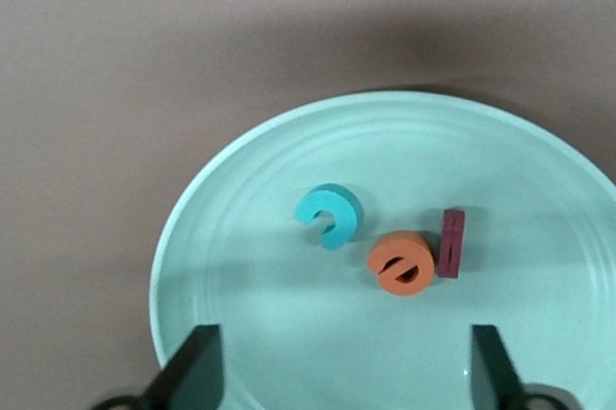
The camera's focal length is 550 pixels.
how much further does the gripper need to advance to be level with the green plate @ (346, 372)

6.4 centimeters forward.

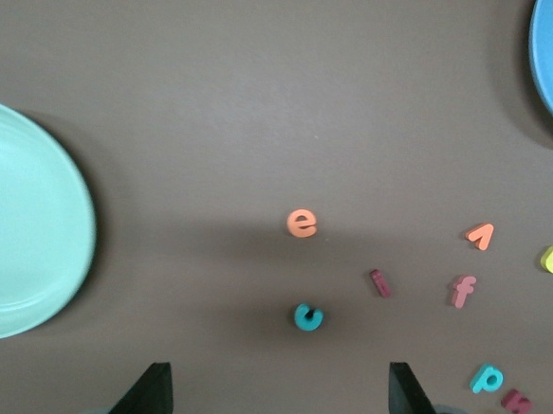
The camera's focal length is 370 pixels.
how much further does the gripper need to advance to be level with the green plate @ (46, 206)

14.9 centimeters forward.

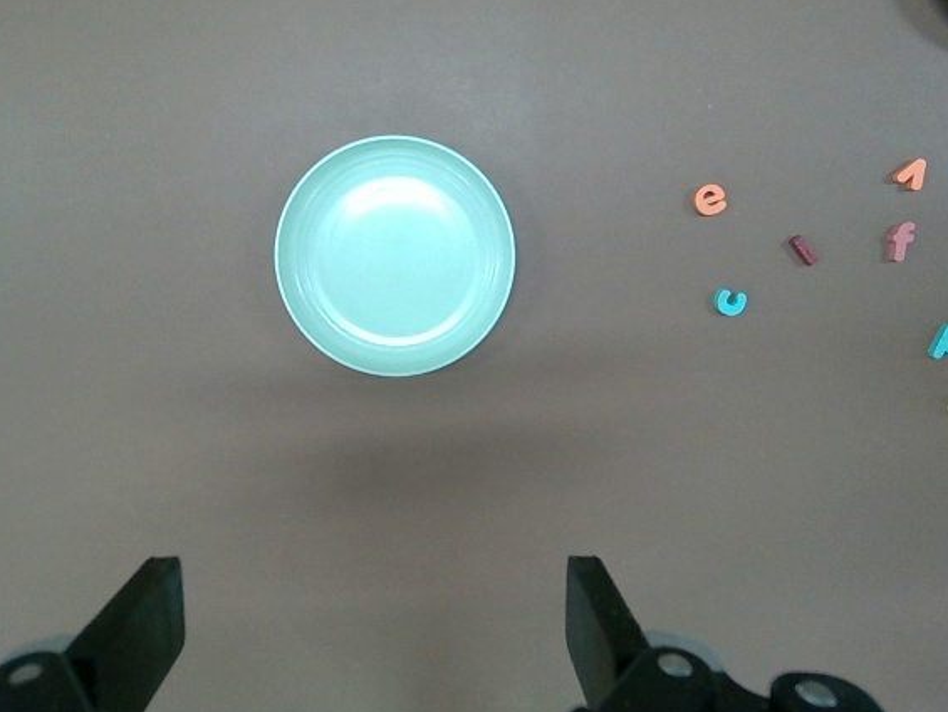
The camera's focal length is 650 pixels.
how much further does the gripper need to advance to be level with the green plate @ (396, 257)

39.7 centimeters forward.

